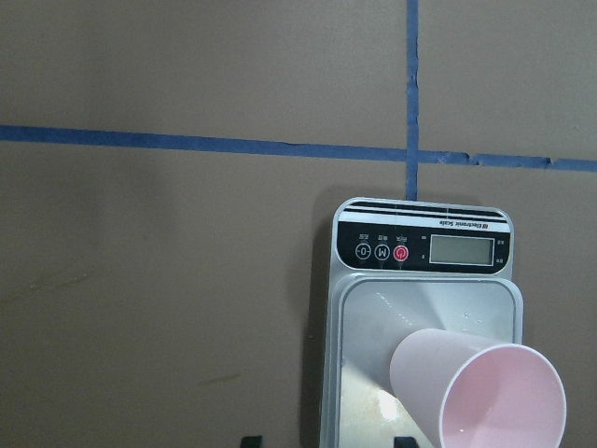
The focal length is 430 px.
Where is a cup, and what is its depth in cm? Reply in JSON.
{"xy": [473, 391], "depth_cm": 29.0}
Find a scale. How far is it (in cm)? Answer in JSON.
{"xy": [415, 266], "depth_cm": 32.2}
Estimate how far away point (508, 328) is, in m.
0.323
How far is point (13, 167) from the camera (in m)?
0.281
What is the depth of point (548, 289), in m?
0.371
